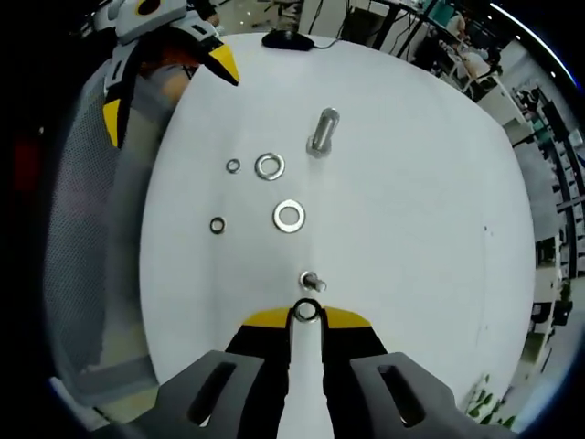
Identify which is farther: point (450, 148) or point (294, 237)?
point (450, 148)

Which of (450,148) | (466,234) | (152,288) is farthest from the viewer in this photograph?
(450,148)

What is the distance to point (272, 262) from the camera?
202 mm

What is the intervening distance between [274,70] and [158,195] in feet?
0.909

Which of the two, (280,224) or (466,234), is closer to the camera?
(280,224)

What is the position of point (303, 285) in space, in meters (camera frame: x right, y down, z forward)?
(0.004, 0.066, 0.200)

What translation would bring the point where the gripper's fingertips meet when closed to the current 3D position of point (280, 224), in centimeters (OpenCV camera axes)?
(-2.5, -6.1, 8.3)

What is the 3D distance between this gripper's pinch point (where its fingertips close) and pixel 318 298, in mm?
79

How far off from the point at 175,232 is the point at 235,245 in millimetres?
78

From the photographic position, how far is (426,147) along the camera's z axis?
269 millimetres

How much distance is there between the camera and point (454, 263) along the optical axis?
0.233 meters

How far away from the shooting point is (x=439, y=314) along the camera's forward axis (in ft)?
0.702

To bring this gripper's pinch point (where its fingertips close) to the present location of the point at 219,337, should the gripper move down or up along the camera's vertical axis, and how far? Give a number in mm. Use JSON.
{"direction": "down", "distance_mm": 66}

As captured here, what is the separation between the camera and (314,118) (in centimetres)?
24.6

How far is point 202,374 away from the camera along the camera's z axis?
0.043 m

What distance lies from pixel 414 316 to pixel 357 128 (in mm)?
279

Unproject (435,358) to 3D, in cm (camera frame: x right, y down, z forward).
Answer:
(22.2, 22.0, 19.9)

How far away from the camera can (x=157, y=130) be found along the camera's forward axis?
0.721 feet

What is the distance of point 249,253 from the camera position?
7.90 inches

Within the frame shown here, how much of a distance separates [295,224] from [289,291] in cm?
7.3

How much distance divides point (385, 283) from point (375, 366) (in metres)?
0.181

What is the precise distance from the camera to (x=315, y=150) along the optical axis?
0.223 m

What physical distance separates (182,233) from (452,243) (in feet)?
1.250

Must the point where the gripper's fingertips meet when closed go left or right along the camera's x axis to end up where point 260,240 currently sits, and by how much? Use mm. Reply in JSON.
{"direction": "left", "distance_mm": 45}

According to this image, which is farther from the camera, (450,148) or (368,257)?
(450,148)

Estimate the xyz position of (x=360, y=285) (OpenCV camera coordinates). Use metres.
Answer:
(0.070, 0.071, 0.209)

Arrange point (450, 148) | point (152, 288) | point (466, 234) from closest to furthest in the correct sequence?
point (152, 288) < point (466, 234) < point (450, 148)
